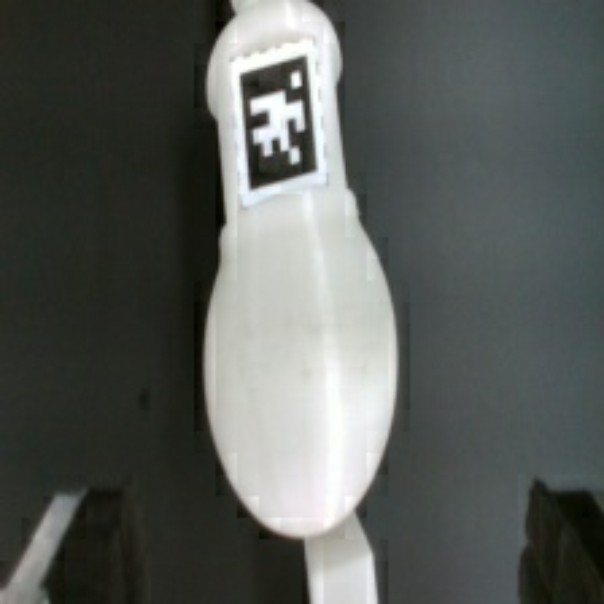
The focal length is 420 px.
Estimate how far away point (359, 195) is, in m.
0.17
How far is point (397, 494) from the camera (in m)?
0.17
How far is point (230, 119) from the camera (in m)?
0.12
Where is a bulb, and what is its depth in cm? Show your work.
Pixel: (300, 362)
Endpoints: (219, 268), (378, 268)
Size in pixels = 378 - 219 = 159 px
Actual size: about 4.6 cm
Distance from the camera = focal length * actual size / size in pixels = 420 * 4.6 / 159 = 12.2 cm
